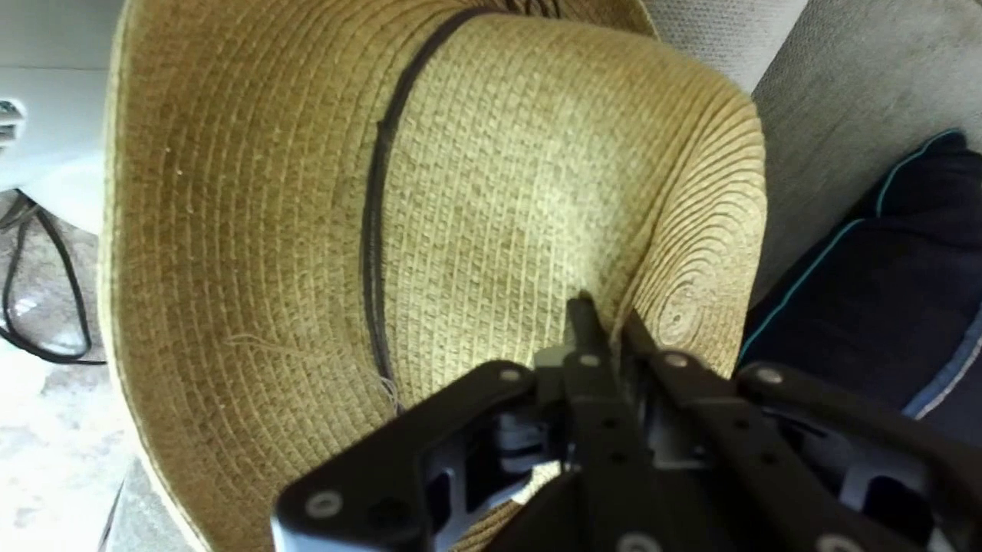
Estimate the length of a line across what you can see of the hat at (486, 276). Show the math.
Real size ~ 18.9 cm
Edges: (102, 276), (752, 276)
Size in pixels = 752 - 102 = 650 px
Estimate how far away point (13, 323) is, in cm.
46.1
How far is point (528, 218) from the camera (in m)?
0.170
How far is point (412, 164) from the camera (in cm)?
18.1
